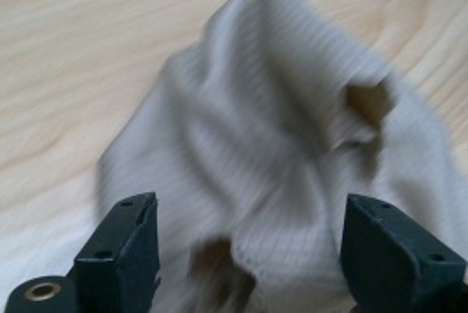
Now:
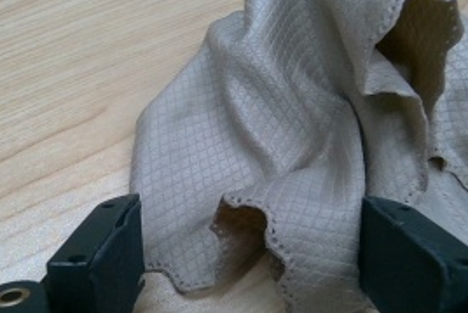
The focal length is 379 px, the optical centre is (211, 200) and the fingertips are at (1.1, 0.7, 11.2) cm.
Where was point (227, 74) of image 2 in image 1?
[189, 115]
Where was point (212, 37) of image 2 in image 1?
[171, 73]
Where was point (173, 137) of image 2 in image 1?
[138, 173]
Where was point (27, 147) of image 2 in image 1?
out of view
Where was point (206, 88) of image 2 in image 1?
[164, 125]
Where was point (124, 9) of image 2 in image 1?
[77, 30]
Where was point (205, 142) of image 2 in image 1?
[167, 179]
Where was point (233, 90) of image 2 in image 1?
[196, 131]
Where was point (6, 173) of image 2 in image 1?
out of view
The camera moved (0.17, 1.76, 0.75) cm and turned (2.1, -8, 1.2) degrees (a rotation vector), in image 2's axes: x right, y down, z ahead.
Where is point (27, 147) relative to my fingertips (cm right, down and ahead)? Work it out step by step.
Same point in image 1: out of view, so can't triangulate
Depth by eye ≈ 12.8 cm
Right of the camera = (x − centre x) × depth ÷ focal length = (27 − 211) × 12.8 ÷ 379 = -6.2 cm
Down from the camera = (y − centre y) × depth ÷ focal length = (147 − 200) × 12.8 ÷ 379 = -1.8 cm
Offset = (right, down, depth) − fingertips = (-6.2, -1.8, 12.8) − (1.1, 0.7, 11.2) = (-7.3, -2.5, 1.6) cm
Would closing now pinch that exact spot? no
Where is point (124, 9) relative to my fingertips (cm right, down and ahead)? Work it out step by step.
Same point in image 1: (77, 30)
Lens distortion: small
Corrected for the turn = (77, 30) rotated by (-2.1, 8, -1.2) degrees = (132, 55)
Parallax in y = 55 − 9 = 46 px
Pixels from centre = 55 − 200 = -145 px
Depth = (focal length × move down − pixels from centre × move ahead) ÷ parallax = (379 × 1.76 − (-145) × 0.75) ÷ 46 = (667.04 − (-108.75)) ÷ 46 = 775.79 ÷ 46 = 16.9 cm
Right of the camera = (x − centre x) × depth ÷ focal length = (124 − 211) × 16.9 ÷ 379 = -3.9 cm
Down from the camera = (y − centre y) × depth ÷ focal length = (9 − 200) × 16.9 ÷ 379 = -8.5 cm
Offset = (right, down, depth) − fingertips = (-3.9, -8.5, 16.9) − (1.1, 0.7, 11.2) = (-5.0, -9.2, 5.7) cm
Would closing now pinch that exact spot? no
